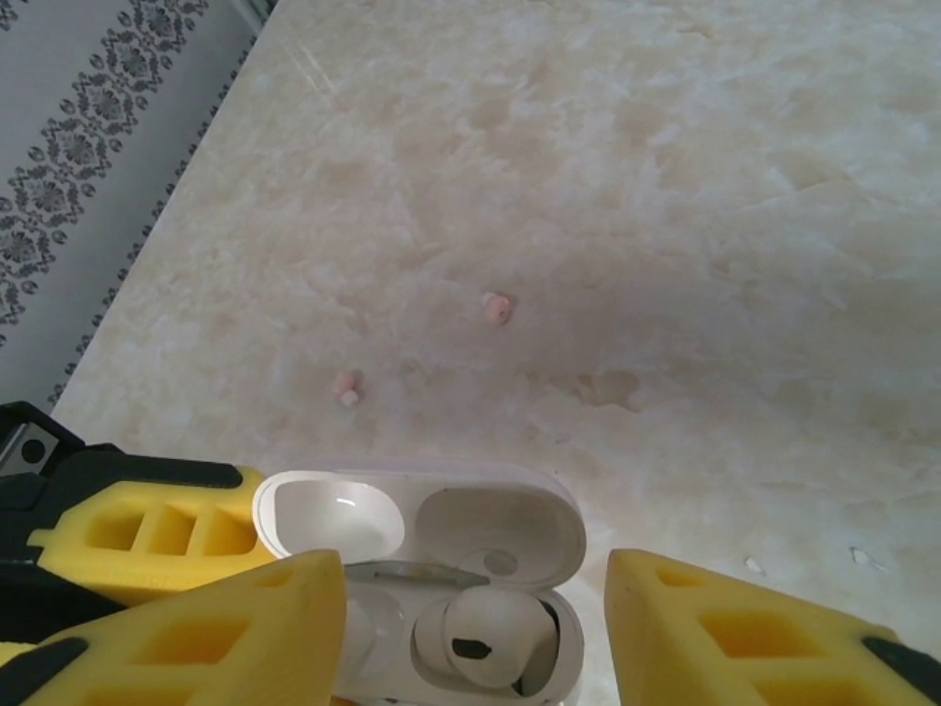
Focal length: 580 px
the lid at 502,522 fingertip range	0.4in
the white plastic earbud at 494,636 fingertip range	0.4in
